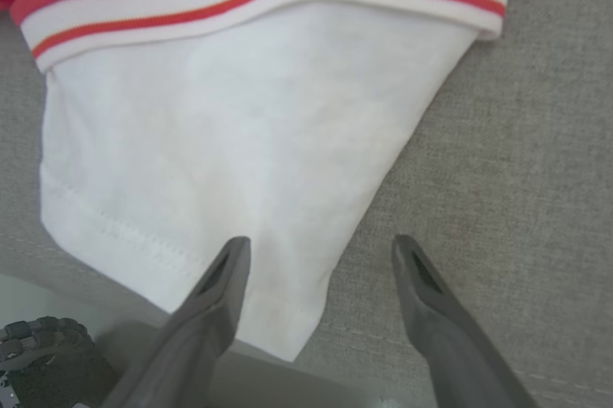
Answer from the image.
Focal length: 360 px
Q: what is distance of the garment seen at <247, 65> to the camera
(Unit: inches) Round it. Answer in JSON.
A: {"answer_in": 4}
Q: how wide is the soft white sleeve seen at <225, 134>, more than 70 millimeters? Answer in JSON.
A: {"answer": true}
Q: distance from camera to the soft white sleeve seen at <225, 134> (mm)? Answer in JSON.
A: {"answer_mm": 107}
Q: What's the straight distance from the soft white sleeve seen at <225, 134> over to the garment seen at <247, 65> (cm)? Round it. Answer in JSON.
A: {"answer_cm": 2}
